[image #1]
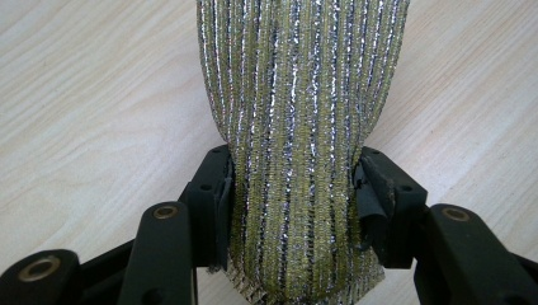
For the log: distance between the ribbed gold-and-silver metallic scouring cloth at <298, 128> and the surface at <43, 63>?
17.3 cm

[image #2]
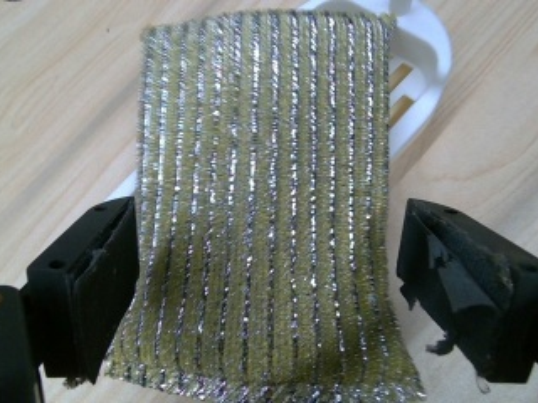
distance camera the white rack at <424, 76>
13.6 cm

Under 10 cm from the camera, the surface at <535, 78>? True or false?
false

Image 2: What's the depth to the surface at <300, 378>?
8.7 cm

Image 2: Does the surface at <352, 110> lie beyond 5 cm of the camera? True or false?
true

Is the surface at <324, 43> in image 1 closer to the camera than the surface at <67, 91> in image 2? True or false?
true

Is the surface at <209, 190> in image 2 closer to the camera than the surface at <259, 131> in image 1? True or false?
false

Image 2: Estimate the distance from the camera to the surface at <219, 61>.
11.9 cm

